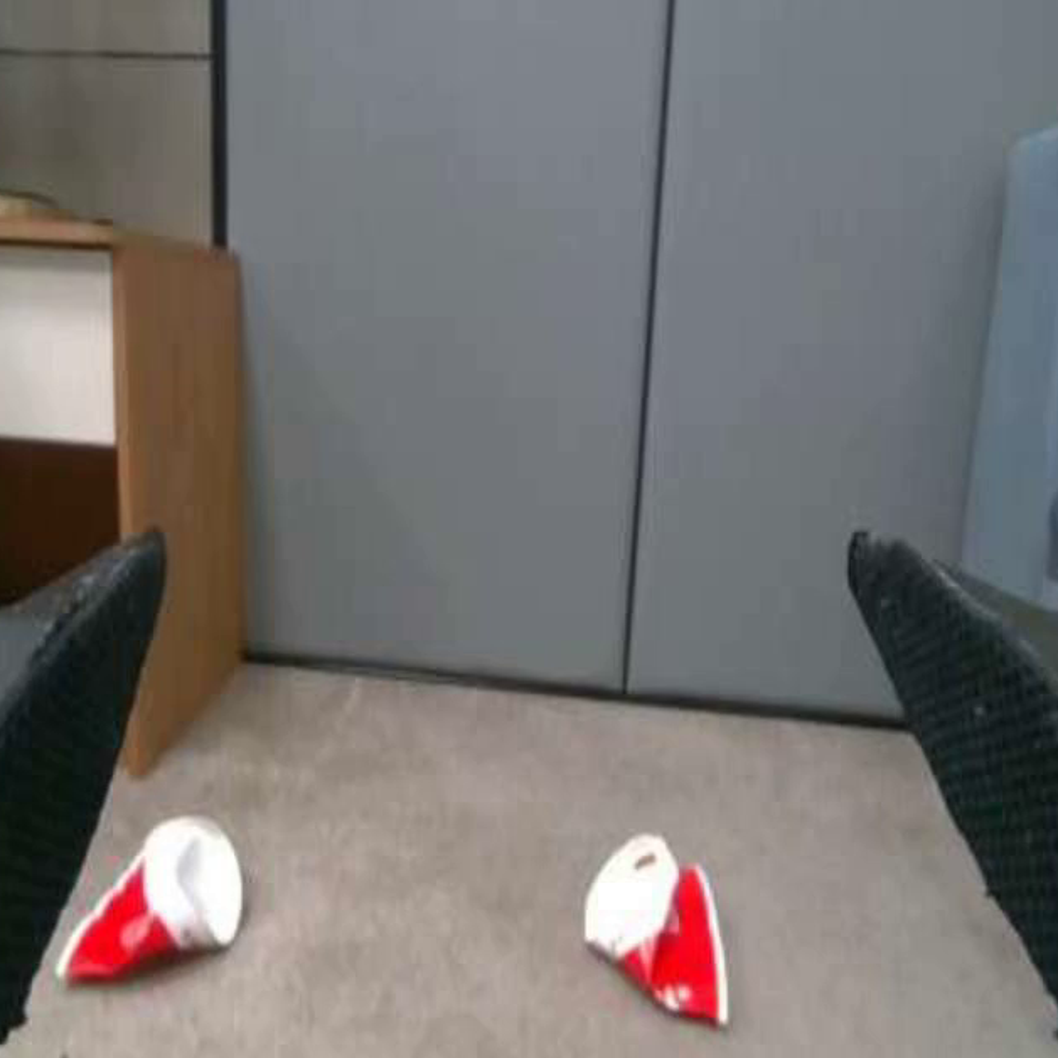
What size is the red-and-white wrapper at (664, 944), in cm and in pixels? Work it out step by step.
Actual span ≈ 9.8 cm
Edges: (633, 981), (712, 891)
Apparent span = sqrt((712 - 633)^2 + (981 - 891)^2) = 120 px
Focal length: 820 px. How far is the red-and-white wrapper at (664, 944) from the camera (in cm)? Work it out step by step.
Depth = focal length * actual span / apparent span = 820 * 9.8 / 120 = 67.0 cm
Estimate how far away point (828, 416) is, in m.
1.017
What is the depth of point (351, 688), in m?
1.149
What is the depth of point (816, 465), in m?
1.033
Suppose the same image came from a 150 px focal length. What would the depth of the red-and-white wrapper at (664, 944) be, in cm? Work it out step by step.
Depth = focal length * actual span / apparent span = 150 * 9.8 / 120 = 12.2 cm
